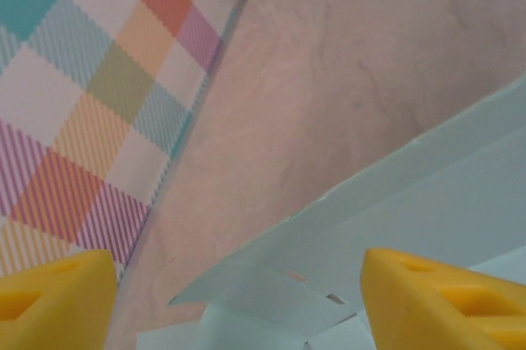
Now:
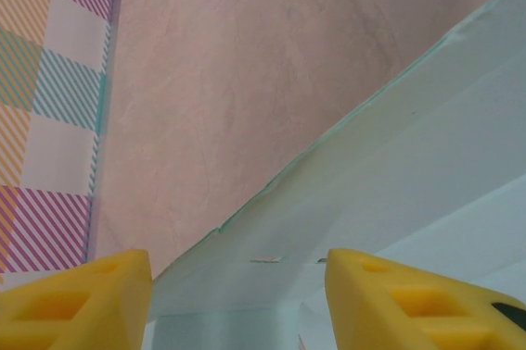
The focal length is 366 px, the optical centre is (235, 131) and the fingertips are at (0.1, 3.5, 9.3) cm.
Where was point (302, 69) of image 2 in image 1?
[356, 154]
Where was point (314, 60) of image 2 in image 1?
[368, 149]
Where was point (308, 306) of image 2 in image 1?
[311, 346]
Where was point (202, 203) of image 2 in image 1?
[244, 238]
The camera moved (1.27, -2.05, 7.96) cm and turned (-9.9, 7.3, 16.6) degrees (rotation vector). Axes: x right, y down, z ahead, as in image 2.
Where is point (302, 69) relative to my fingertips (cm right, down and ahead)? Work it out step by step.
In image 1: (356, 154)
Lens distortion: small
Corrected for the turn = (356, 154) rotated by (9.9, -7.3, -16.6) degrees = (300, 63)
Shift in y = 63 − 69 = -6 px, too small to triangulate
Depth ≈ 33.7 cm
Right of the camera = (x − centre x) × depth ÷ focal length = (302 − 235) × 33.7 ÷ 366 = 6.2 cm
Down from the camera = (y − centre y) × depth ÷ focal length = (69 − 131) × 33.7 ÷ 366 = -5.7 cm
Offset = (right, down, depth) − fingertips = (6.2, -5.7, 33.7) − (0.1, 3.5, 9.3) = (6.1, -9.2, 24.4) cm
Between the fingers? no
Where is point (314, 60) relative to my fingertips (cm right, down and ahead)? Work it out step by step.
In image 1: (368, 149)
Lens distortion: small
Corrected for the turn = (368, 149) rotated by (9.9, -7.3, -16.6) degrees = (310, 55)
Shift in y = 55 − 60 = -5 px, too small to triangulate
Depth ≈ 33.3 cm
Right of the camera = (x − centre x) × depth ÷ focal length = (314 − 235) × 33.3 ÷ 366 = 7.2 cm
Down from the camera = (y − centre y) × depth ÷ focal length = (60 − 131) × 33.3 ÷ 366 = -6.5 cm
Offset = (right, down, depth) − fingertips = (7.2, -6.5, 33.3) − (0.1, 3.5, 9.3) = (7.1, -10.0, 24.0) cm
Between the fingers? no
